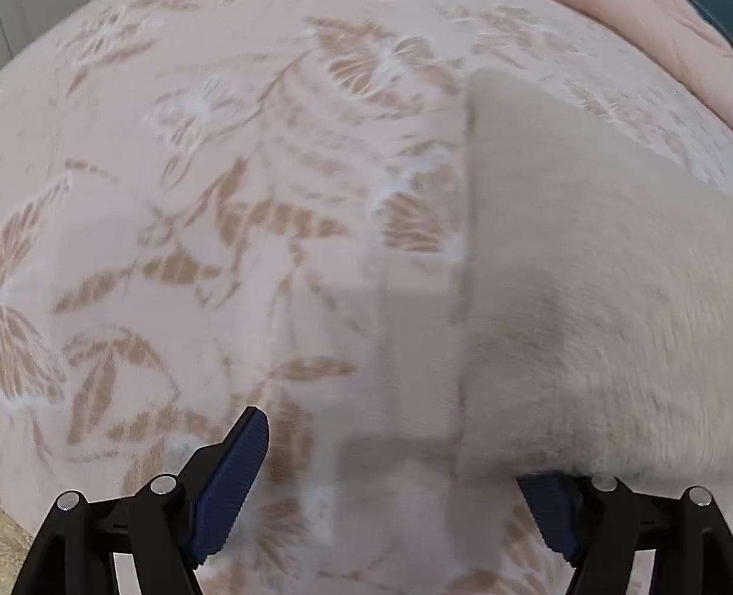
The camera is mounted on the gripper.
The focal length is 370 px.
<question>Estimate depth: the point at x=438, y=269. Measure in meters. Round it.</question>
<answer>About 0.18 m</answer>
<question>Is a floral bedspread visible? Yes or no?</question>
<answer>Yes</answer>
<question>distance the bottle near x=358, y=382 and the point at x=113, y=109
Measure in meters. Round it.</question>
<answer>Not in this picture</answer>
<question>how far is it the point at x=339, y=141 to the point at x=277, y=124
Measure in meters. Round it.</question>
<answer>About 0.04 m</answer>
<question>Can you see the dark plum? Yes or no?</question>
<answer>No</answer>
